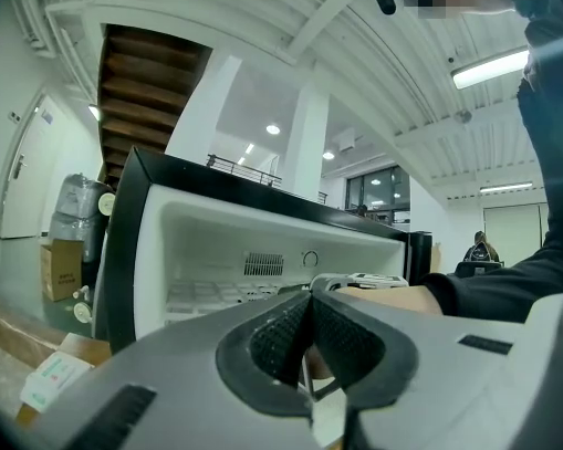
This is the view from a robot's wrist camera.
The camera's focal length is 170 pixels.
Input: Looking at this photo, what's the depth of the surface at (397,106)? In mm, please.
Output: It's 1458 mm away.
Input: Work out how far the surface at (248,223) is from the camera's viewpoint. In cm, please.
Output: The camera is 14.9 cm from the surface at (248,223).
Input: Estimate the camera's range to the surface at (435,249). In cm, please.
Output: The camera is 380.5 cm from the surface at (435,249).
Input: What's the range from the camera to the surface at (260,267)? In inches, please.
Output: About 14.4 in from the camera.
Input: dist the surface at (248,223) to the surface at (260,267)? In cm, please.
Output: Best guess: 23.5 cm.
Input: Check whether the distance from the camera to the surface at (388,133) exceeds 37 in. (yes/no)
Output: yes
